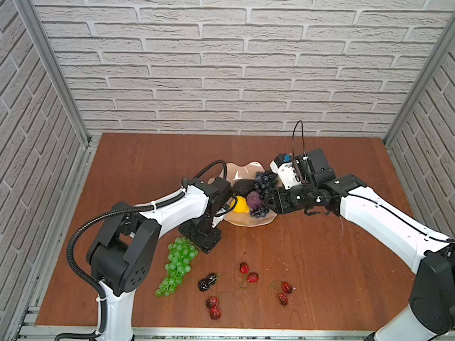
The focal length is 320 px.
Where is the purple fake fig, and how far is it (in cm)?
(254, 199), 100.1 cm
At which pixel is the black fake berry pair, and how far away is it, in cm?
(204, 284), 86.0 cm
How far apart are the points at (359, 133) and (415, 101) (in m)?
0.224
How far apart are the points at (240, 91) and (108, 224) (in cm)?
74.3
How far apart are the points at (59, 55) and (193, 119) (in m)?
0.487
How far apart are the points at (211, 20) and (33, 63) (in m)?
0.540
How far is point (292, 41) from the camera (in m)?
0.985
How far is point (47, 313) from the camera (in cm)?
83.3
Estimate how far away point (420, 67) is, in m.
1.051
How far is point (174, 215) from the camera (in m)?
0.596
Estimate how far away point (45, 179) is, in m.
0.996
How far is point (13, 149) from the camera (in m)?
0.839
